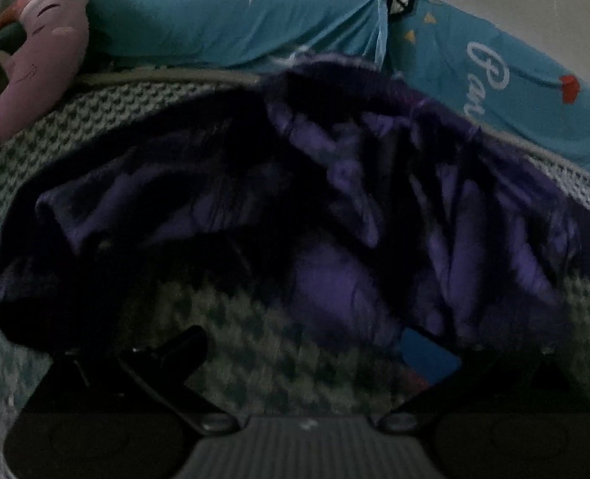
how far is pixel column 208, row 396 from pixel column 532, row 68 in real life
[centimeters] A rough figure will do. Spell it out.
Answer:
Fifty-eight centimetres.
i need the depth for pixel column 194, row 417
[centimeters] A rough figure will do. Spell it out.
Answer:
Six centimetres.
So which is further, pixel column 230, row 23 or pixel column 229, row 380?
Answer:
Pixel column 230, row 23.
Measure pixel column 194, row 417 to pixel column 229, row 380, straight line. [centimeters] A rough figure will do. Spell it out.
Answer:
Eleven centimetres.
Relative to the camera, is pixel column 277, row 181 farther off than pixel column 95, row 49?
Answer:
No.
